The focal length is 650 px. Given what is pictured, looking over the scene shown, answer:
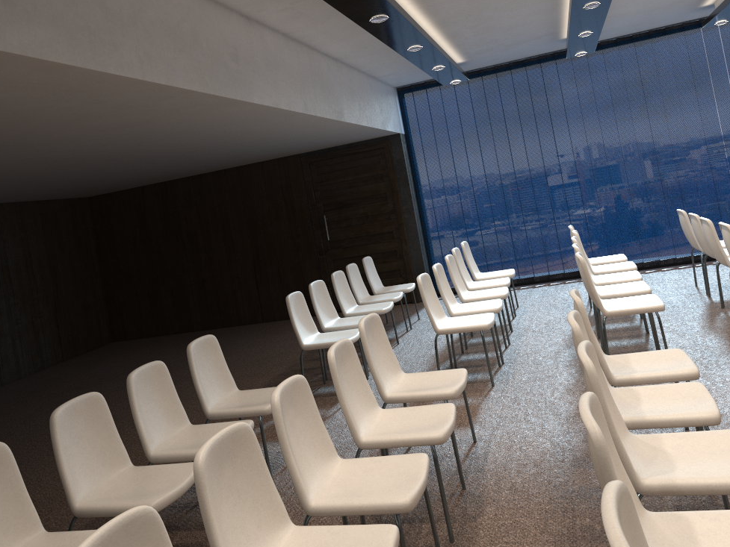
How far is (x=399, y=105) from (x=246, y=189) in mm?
2685

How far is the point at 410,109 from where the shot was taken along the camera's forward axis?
30.9ft

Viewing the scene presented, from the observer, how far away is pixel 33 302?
9.64 metres

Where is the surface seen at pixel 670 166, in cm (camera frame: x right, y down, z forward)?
(405, -141, 858)

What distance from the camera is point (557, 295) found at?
27.2ft

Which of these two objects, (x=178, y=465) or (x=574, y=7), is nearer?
(x=178, y=465)

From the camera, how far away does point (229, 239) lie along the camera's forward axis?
33.7 ft

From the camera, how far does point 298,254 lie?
32.8 feet

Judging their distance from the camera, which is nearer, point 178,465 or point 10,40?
point 10,40

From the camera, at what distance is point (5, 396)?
8.31 metres

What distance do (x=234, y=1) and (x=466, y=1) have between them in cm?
214

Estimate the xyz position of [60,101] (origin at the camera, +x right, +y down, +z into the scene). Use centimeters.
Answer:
(-174, -98, 364)

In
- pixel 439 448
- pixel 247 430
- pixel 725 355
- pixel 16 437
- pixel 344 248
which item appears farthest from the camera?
pixel 344 248

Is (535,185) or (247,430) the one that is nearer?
(247,430)

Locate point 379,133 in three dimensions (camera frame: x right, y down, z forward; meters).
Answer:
(0.21, -1.91, 8.77)

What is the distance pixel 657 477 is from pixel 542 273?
278 inches

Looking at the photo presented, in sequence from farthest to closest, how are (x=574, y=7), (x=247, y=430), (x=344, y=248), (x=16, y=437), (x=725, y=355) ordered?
(x=344, y=248) → (x=16, y=437) → (x=574, y=7) → (x=725, y=355) → (x=247, y=430)

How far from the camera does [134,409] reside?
3631mm

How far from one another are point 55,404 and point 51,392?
787 millimetres

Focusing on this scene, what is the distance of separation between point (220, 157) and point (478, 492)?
5890mm

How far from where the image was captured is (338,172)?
9.65 m

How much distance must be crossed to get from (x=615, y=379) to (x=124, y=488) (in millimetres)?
2480

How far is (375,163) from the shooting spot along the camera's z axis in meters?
9.49
